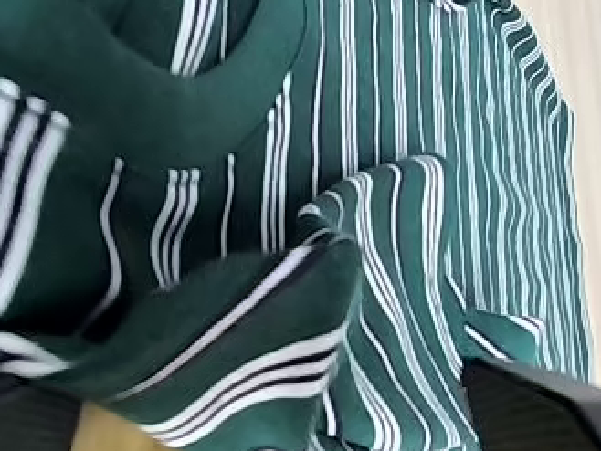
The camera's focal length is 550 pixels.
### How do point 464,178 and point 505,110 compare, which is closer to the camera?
Point 464,178.

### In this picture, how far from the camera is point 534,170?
~35.9 cm.

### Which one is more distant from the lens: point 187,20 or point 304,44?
Point 304,44.

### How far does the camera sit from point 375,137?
~20.7 cm.

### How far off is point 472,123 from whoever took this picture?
~28.9 cm.

